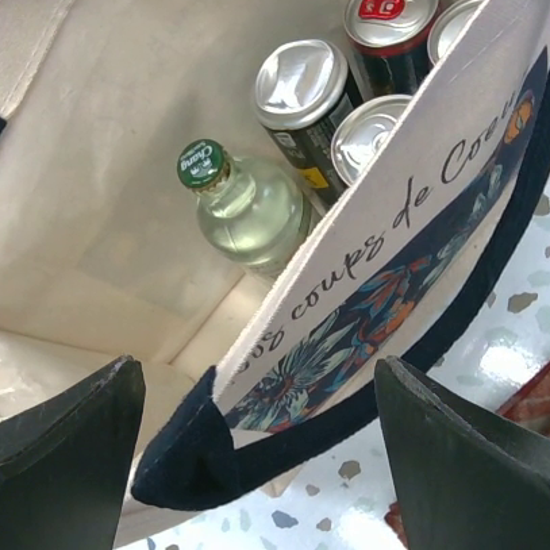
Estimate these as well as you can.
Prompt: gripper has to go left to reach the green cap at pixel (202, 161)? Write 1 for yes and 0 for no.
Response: 1

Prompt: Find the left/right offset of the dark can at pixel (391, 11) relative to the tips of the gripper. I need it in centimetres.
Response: Close to 7 centimetres to the right.

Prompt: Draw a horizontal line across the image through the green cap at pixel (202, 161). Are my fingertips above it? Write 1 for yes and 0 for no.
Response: 0.

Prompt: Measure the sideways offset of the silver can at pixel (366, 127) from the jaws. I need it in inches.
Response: About 2 inches to the right, I think.

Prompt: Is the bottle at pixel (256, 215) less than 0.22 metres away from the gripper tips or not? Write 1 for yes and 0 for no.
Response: 1

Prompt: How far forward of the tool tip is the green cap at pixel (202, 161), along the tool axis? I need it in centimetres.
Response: About 15 centimetres.

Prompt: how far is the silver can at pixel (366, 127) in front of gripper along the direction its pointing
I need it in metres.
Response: It's 0.15 metres.

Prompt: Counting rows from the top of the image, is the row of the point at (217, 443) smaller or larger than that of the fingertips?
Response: The row number is larger for the point at (217, 443).

